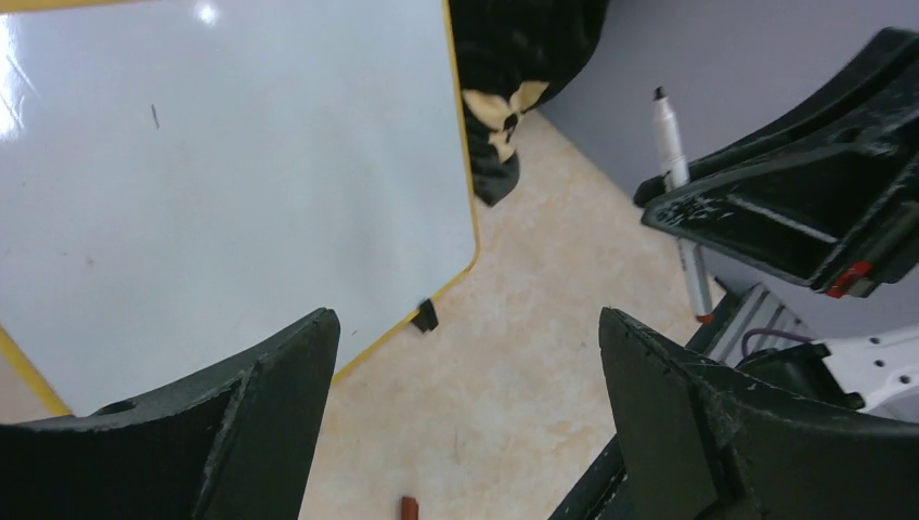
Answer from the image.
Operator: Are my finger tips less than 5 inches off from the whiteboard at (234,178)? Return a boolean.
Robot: False
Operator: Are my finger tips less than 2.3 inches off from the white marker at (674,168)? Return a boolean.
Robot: False
